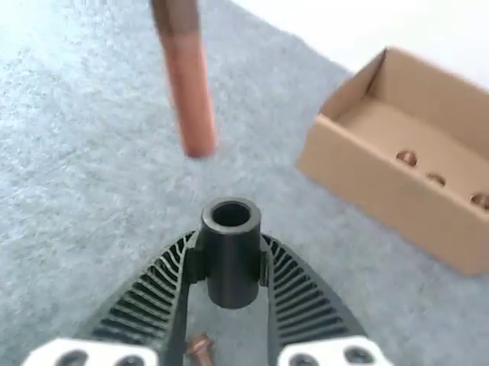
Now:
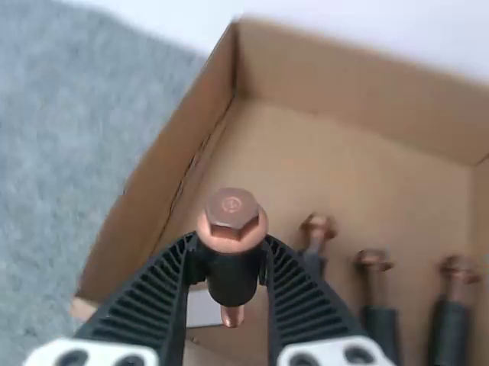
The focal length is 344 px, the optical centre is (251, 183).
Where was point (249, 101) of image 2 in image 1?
[376, 99]
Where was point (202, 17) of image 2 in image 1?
[360, 51]
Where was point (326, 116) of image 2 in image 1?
[421, 119]
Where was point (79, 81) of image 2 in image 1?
[284, 64]
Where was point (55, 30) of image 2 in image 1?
[273, 38]
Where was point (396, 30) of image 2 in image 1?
[475, 77]
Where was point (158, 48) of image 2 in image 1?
[327, 62]
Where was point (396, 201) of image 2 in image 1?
[455, 170]
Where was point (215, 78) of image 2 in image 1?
[370, 74]
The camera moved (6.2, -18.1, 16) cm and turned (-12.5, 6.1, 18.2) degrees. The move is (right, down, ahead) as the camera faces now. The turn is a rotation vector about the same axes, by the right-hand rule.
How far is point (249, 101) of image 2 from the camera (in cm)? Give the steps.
Same point in image 1: (376, 99)
Lens distortion: small
Without the rotation = (376, 99) rotated by (12.5, -6.1, -18.2) degrees = (300, -14)
Disparity in y = -14 − 101 = -115 px
Pixels from centre = -14 − 183 = -197 px
Depth = (focal length × move down − pixels from centre × move ahead) / disparity = (344 × (-18.1) − (-197) × 16) / (-115) = (-6226.4 − (-3152)) / (-115) = -3074.4 / (-115) = 26.7 cm
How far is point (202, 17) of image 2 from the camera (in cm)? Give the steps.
Same point in image 1: (360, 51)
Lens distortion: small
Without the rotation = (360, 51) rotated by (12.5, -6.1, -18.2) degrees = (269, -65)
Disparity in y = -65 − 17 = -82 px
Pixels from centre = -65 − 183 = -248 px
Depth = (focal length × move down − pixels from centre × move ahead) / disparity = (344 × (-18.1) − (-248) × 16) / (-82) = (-6226.4 − (-3968)) / (-82) = -2258.4 / (-82) = 27.5 cm
